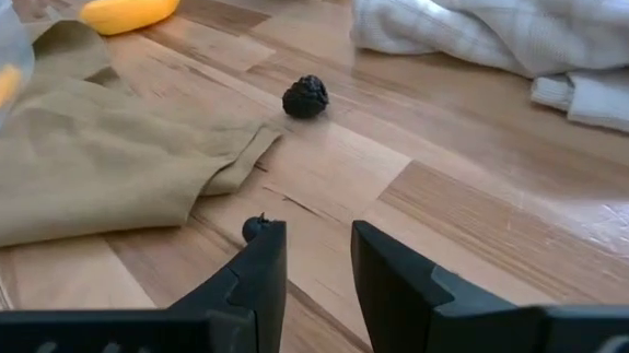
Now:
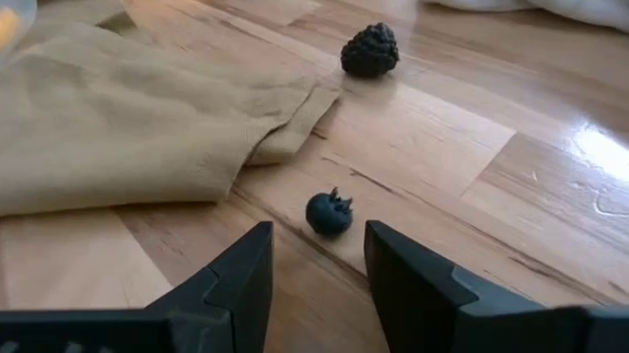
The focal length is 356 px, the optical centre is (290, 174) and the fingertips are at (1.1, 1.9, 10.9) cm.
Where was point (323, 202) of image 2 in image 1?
[253, 224]
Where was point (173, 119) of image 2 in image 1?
[147, 160]
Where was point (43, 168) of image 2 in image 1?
[44, 205]
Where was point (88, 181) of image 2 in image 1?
[79, 215]
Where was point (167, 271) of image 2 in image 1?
[144, 284]
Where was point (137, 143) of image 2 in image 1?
[118, 182]
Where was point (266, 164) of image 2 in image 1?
[218, 194]
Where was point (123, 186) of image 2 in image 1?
[107, 217]
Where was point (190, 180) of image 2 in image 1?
[158, 210]
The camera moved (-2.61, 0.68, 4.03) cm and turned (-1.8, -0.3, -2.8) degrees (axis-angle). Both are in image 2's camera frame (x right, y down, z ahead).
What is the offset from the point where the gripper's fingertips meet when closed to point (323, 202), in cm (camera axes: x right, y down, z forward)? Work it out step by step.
Same point in image 1: (253, 224)
Lens distortion: small
Corrected for the turn = (253, 224) rotated by (1.8, 0.3, 2.8) degrees = (253, 211)
Shift in x = 253 − 323 = -70 px
Pixels from centre = 253 − 290 = -37 px
Depth = (focal length × move right − pixels from centre × move ahead) / shift = (356 × (-2.61) − (-37) × 4.03) / (-70) = (-929.16 − (-149.11)) / (-70) = -780.05 / (-70) = 11.1 cm
Right of the camera = (x − centre x) × depth / focal length = (323 − 290) × 11.1 / 356 = 1.0 cm
Down from the camera = (y − centre y) × depth / focal length = (202 − 174) × 11.1 / 356 = 0.9 cm
Offset = (right, down, depth) − fingertips = (1.0, 0.9, 11.1) − (1.1, 1.9, 10.9) = (-0.1, -1.0, 0.2) cm
Between the fingers? maybe
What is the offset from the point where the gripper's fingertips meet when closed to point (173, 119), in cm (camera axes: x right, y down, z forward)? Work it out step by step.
Same point in image 1: (147, 160)
Lens distortion: small
Corrected for the turn = (147, 160) rotated by (1.8, 0.3, 2.8) degrees = (150, 142)
Shift in x = 150 − 173 = -23 px
Pixels from centre = 150 − 290 = -140 px
Depth = (focal length × move right − pixels from centre × move ahead) / shift = (356 × (-2.61) − (-140) × 4.03) / (-23) = (-929.16 − (-564.2)) / (-23) = -364.96 / (-23) = 15.9 cm
Right of the camera = (x − centre x) × depth / focal length = (173 − 290) × 15.9 / 356 = -5.2 cm
Down from the camera = (y − centre y) × depth / focal length = (119 − 174) × 15.9 / 356 = -2.5 cm
Offset = (right, down, depth) − fingertips = (-5.2, -2.5, 15.9) − (1.1, 1.9, 10.9) = (-6.3, -4.4, 5.0) cm
Between the fingers? no
